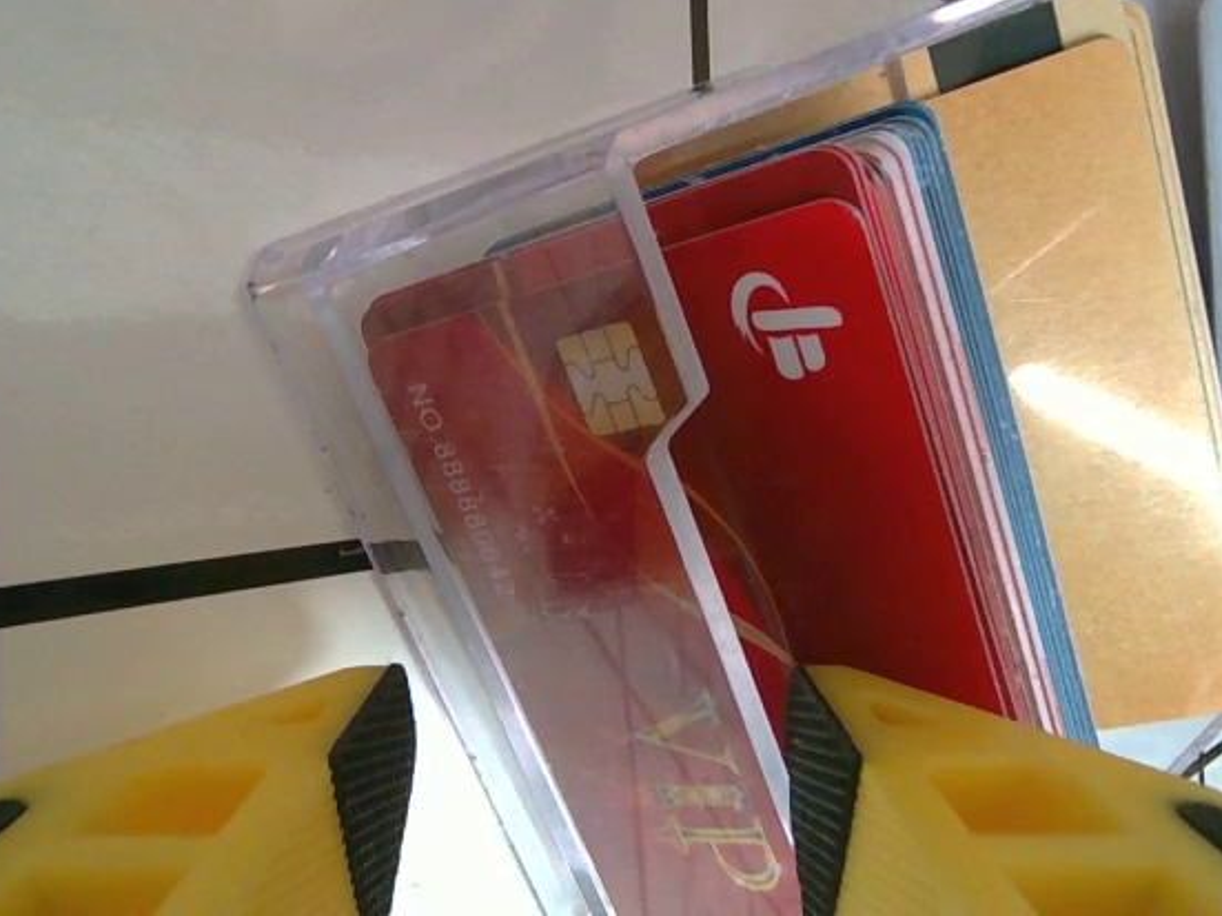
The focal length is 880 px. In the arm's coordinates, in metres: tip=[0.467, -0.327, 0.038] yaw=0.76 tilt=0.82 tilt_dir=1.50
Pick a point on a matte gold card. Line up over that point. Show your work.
Matte gold card: pixel (1096, 340)
Where the gripper would land: (594, 708)
Offset right in the image ≈ 0.042 m
Offset up in the image ≈ 0.040 m
Image right, in the arm's axes = (cos(yaw), sin(yaw)) = (cos(0.76), sin(0.76)) = (0.725, 0.689)
Image up, in the arm's axes = (-sin(yaw), cos(yaw)) = (-0.689, 0.725)
Move = offset right × image right + offset up × image up = 0.042 × (0.725, 0.689) + 0.040 × (-0.689, 0.725) = (0.003, 0.058) m
Goal = tip + move = (0.467, -0.327) + (0.003, 0.058) = (0.470, -0.269) m
Distance to move = √(0.003² + 0.058²) = 0.058 m
Lined up already (within 0.02 m)? 0.058 ≥ 0.02, so no
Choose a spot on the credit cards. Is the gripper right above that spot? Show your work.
Credit cards: pixel (852, 451)
Where the gripper would land: (594, 708)
Offset right in the image ≈ 0.006 m
Offset up in the image ≈ 0.028 m
Image right, in the arm's axes = (cos(yaw), sin(yaw)) = (cos(0.76), sin(0.76)) = (0.725, 0.689)
Image up, in the arm's axes = (-sin(yaw), cos(yaw)) = (-0.689, 0.725)
Move = offset right × image right + offset up × image up = 0.006 × (0.725, 0.689) + 0.028 × (-0.689, 0.725) = (-0.015, 0.024) m
Goal = tip + move = (0.467, -0.327) + (-0.015, 0.024) = (0.452, -0.303) m
Distance to move = √((-0.015)² + 0.024²) = 0.028 m
Lined up (within 0.02 m)? 0.028 ≥ 0.02, so no
